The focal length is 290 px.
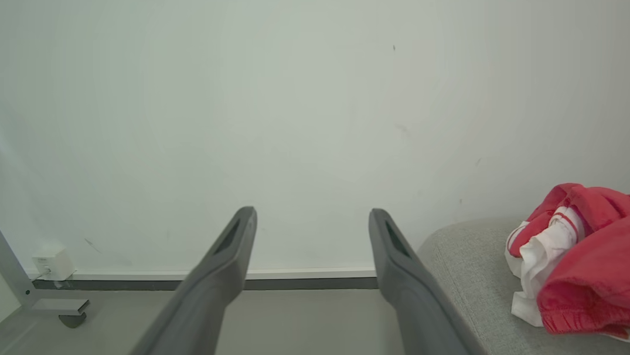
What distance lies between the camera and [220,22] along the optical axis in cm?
57.9

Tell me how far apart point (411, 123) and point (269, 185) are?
347mm

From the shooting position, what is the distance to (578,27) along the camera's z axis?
1.658ft

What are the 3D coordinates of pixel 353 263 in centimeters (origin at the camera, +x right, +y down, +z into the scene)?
(10.2, 23.2, 75.4)

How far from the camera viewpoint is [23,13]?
0.610 metres

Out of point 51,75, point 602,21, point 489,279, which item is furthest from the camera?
point 51,75

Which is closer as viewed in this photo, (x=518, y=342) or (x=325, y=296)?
(x=518, y=342)

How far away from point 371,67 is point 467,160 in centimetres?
28.6

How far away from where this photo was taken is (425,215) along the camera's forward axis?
2.227 ft

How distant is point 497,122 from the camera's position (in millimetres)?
584

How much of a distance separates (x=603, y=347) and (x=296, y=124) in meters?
0.566

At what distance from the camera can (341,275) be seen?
29.83 inches

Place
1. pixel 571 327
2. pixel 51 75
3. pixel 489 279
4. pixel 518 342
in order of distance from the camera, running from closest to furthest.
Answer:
pixel 571 327, pixel 518 342, pixel 489 279, pixel 51 75

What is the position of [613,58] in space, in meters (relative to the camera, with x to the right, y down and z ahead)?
(0.551, -0.221, 0.512)

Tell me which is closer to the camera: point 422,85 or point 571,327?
point 571,327

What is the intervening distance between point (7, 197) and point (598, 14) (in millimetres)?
1470

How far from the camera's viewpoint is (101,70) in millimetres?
638

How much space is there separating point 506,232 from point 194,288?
1.378ft

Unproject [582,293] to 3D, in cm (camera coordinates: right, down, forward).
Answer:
(20.4, 8.8, 20.3)

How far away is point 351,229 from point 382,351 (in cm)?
28.2

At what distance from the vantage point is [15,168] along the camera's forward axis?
75.9cm

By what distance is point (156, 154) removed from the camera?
0.697 meters

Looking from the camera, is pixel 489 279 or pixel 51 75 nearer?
pixel 489 279
